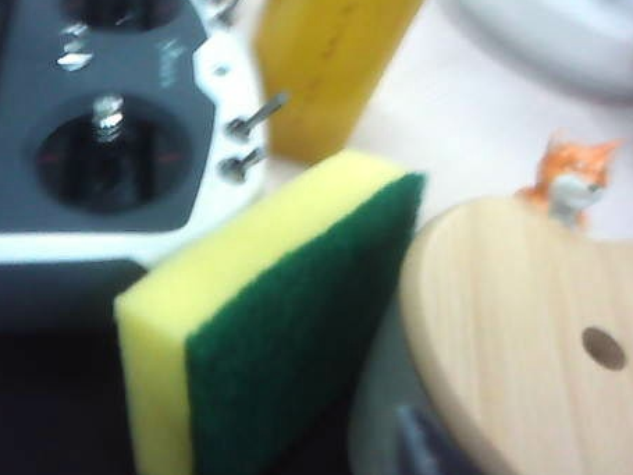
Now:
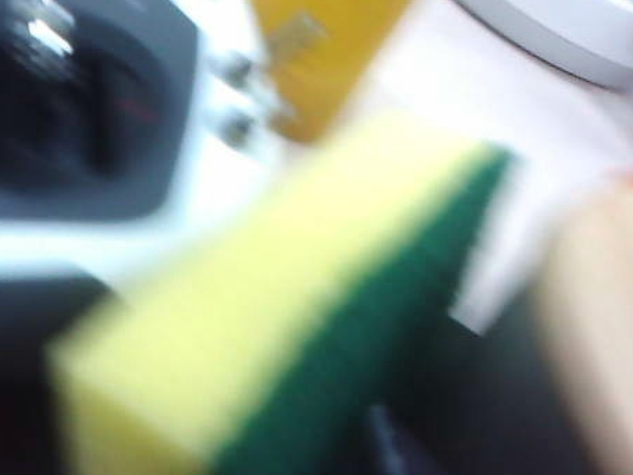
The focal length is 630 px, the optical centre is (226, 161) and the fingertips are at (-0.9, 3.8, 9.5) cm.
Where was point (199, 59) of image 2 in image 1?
[214, 124]
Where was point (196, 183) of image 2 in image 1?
[205, 204]
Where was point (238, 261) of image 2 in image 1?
[214, 248]
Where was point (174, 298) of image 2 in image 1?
[175, 269]
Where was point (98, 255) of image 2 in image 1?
[142, 249]
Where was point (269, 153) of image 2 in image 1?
[256, 181]
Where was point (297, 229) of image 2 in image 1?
[253, 229]
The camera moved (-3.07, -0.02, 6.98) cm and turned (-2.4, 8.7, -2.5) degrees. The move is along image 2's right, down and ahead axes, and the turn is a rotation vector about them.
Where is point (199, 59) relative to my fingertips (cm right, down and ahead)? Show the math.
Same point in image 1: (214, 124)
Lens distortion: small
Corrected for the turn = (214, 124) rotated by (2.4, -8.7, 2.5) degrees = (119, 94)
Parallax in x = 119 - 199 = -80 px
Pixels from centre = 119 - 226 = -107 px
Depth = (focal length * move right - pixels from centre * move ahead) / parallax = (630 * (-3.07) - (-107) * 6.98) / (-80) = (-1934.1 - (-746.86)) / (-80) = -1187.24 / (-80) = 14.8 cm
Right of the camera = (x - centre x) * depth / focal length = (199 - 226) * 14.8 / 630 = -0.6 cm
Down from the camera = (y - centre y) * depth / focal length = (59 - 161) * 14.8 / 630 = -2.4 cm
Offset = (right, down, depth) - fingertips = (-0.6, -2.4, 14.8) - (-0.9, 3.8, 9.5) = (0.3, -6.2, 5.3) cm
If I closed now, would that point be between the fingertips? no
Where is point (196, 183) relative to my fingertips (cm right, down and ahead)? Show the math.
Same point in image 1: (205, 204)
Lens distortion: small
Corrected for the turn = (205, 204) rotated by (2.4, -8.7, 2.5) degrees = (107, 175)
Parallax in x = 107 - 196 = -89 px
Pixels from centre = 107 - 226 = -119 px
Depth = (focal length * move right - pixels from centre * move ahead) / parallax = (630 * (-3.07) - (-119) * 6.98) / (-89) = (-1934.1 - (-830.62)) / (-89) = -1103.48 / (-89) = 12.4 cm
Right of the camera = (x - centre x) * depth / focal length = (196 - 226) * 12.4 / 630 = -0.6 cm
Down from the camera = (y - centre y) * depth / focal length = (183 - 161) * 12.4 / 630 = 0.4 cm
Offset = (right, down, depth) - fingertips = (-0.6, 0.4, 12.4) - (-0.9, 3.8, 9.5) = (0.3, -3.4, 2.9) cm
If I closed now, would that point be between the fingertips? no
